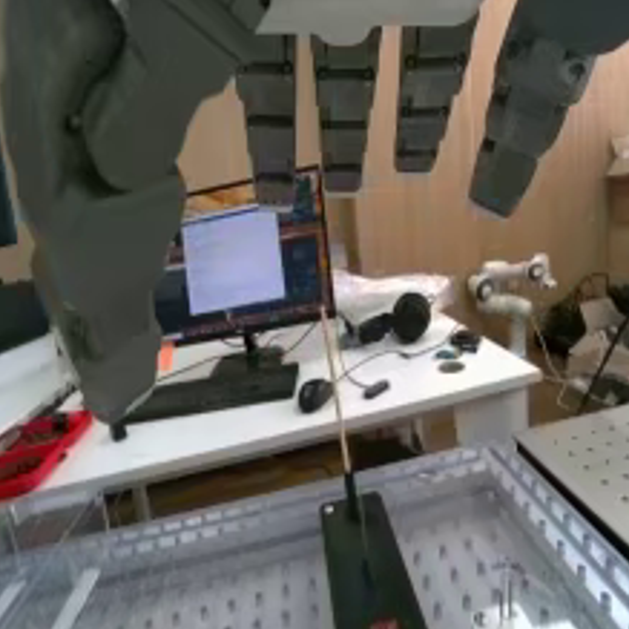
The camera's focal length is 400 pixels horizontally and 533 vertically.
Find the depth of the point at (415,242). I need it in centimetres.
Answer: approximately 264 centimetres
How far away does the point at (593,168) sit from the point where this was shot, in centimetres?
Answer: approximately 282 centimetres
The point at (429,179) — depth, in centimetres?
Answer: approximately 261 centimetres
